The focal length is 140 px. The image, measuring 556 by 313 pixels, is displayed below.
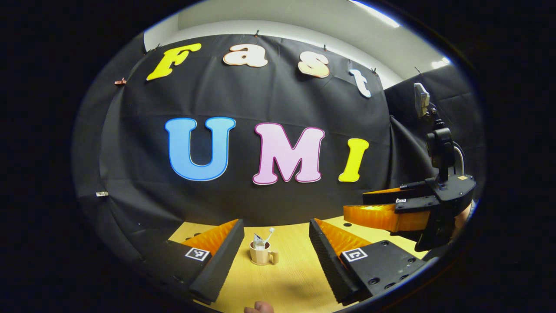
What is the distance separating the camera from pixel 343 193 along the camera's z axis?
77.3 cm

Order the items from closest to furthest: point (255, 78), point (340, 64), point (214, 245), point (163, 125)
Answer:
point (214, 245) → point (163, 125) → point (255, 78) → point (340, 64)

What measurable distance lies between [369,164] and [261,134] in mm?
738

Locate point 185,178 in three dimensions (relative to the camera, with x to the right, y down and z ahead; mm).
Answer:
(-433, 97, 543)

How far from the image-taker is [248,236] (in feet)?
1.947

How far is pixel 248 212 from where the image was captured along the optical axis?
0.663m

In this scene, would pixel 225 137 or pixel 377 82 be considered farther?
pixel 377 82

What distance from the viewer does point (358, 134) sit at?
75.2cm

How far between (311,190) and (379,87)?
1.159 m

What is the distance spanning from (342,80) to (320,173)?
711 millimetres

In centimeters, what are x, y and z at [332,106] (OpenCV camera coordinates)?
(31.5, -35.2, 69.2)

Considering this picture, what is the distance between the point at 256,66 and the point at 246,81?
13.0cm

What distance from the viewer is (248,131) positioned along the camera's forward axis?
1.970 feet

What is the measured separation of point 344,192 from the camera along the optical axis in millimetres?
773

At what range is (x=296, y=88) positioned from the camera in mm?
635

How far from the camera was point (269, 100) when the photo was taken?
1.997 feet

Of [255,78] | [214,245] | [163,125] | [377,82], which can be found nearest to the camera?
[214,245]

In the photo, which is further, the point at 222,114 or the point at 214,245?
the point at 222,114

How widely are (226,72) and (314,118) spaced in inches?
21.15

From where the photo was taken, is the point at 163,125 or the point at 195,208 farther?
the point at 195,208

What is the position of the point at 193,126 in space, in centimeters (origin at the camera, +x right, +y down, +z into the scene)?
(-37.2, -17.4, 52.1)

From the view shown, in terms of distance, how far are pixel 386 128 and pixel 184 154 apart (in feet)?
4.391

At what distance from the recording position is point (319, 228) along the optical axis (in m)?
0.114
